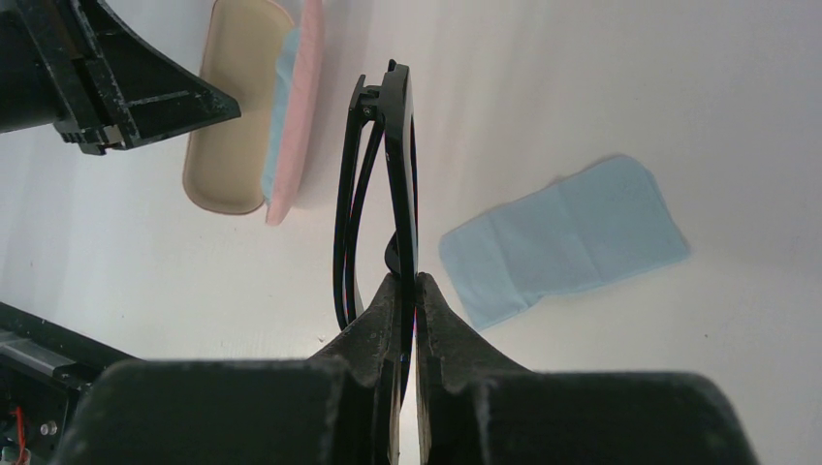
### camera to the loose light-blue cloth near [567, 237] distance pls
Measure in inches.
Its depth is about 10.1 in.

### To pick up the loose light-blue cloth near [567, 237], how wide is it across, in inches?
About 2.6 in.

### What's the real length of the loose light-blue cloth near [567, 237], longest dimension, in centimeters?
About 13.5 cm, I think.

